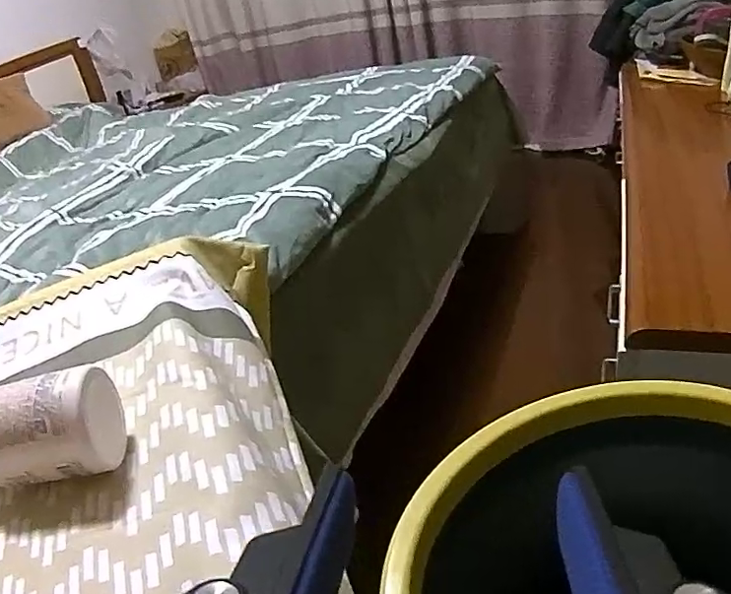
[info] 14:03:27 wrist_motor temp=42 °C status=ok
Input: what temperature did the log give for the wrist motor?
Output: the log gives 42 °C for the wrist motor.
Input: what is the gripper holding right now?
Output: nothing, it looks empty
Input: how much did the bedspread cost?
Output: i can't tell its price from a photo.
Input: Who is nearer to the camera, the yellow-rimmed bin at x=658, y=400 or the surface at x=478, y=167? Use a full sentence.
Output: Measured from the camera, the closer of the yellow-rimmed bin at x=658, y=400 and the surface at x=478, y=167 is the yellow-rimmed bin at x=658, y=400.
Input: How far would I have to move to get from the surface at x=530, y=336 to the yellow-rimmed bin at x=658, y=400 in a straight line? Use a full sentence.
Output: In the real scene, the surface at x=530, y=336 and the yellow-rimmed bin at x=658, y=400 are separated by 1355 mm, point to point.
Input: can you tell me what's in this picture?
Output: it's a bedroom seen from a gripper's camera, with a green and white bedspread on the bed, a white container lying on a patterned cloth, a yellow-rimmed bin in front and a wooden-topped cabinet on the right.
